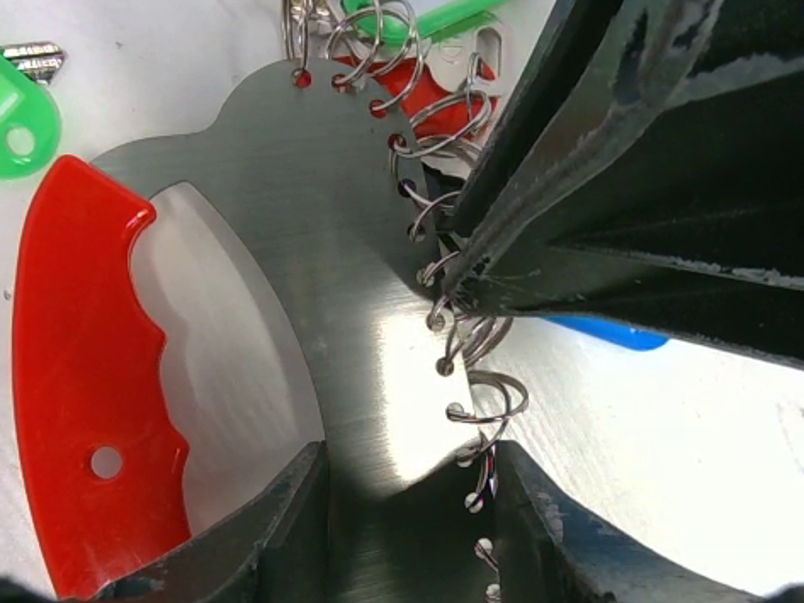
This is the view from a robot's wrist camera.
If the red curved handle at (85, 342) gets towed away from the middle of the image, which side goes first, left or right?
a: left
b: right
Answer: a
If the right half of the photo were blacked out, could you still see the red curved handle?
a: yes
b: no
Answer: a
